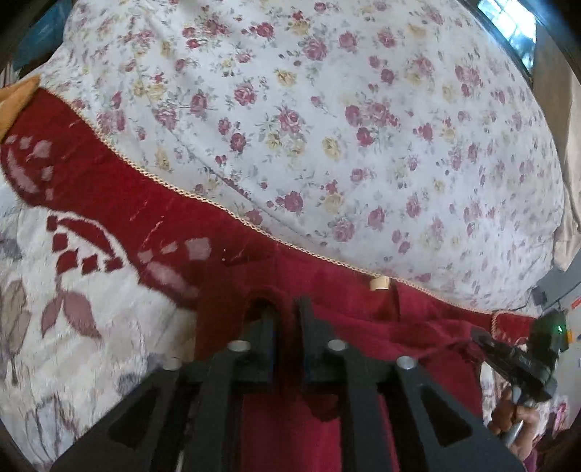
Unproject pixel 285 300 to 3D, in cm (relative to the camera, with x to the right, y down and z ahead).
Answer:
(-0.1, 2.8, 10.6)

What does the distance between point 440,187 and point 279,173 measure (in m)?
0.23

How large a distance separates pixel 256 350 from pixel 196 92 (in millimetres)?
267

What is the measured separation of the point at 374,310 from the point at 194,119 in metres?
0.31

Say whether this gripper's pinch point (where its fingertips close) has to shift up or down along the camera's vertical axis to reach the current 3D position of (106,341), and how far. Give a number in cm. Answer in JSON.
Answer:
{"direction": "down", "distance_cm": 4.2}

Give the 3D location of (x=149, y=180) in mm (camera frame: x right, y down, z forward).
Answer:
(-174, -79, 234)

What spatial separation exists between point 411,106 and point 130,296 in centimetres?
37.7

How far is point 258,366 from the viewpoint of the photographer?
0.07 meters

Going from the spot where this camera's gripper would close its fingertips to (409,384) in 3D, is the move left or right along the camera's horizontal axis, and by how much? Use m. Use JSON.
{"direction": "right", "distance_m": 0.039}

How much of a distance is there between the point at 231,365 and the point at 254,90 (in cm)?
26.5

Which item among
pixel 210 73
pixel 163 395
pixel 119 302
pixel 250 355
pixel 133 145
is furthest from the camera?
pixel 133 145

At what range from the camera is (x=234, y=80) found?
0.676 ft

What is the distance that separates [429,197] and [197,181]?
1.027 feet

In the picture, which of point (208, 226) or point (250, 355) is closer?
point (250, 355)

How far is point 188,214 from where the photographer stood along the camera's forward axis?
0.772 ft

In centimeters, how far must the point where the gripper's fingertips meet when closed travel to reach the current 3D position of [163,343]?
10.5

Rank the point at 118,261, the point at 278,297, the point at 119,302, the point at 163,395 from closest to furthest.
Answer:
1. the point at 163,395
2. the point at 278,297
3. the point at 119,302
4. the point at 118,261

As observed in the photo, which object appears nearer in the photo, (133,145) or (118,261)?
(118,261)

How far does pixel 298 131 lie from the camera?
0.23 metres

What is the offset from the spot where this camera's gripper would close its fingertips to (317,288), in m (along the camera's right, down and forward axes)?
(0.033, 0.014, 0.107)

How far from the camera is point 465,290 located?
344 mm

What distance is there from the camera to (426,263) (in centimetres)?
31.0

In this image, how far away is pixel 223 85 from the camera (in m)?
0.20

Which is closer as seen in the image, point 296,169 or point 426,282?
point 296,169

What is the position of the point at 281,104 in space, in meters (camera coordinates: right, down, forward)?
(-0.007, -0.161, 0.222)

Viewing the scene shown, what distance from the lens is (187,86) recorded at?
0.644 feet

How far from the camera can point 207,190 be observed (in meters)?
0.26
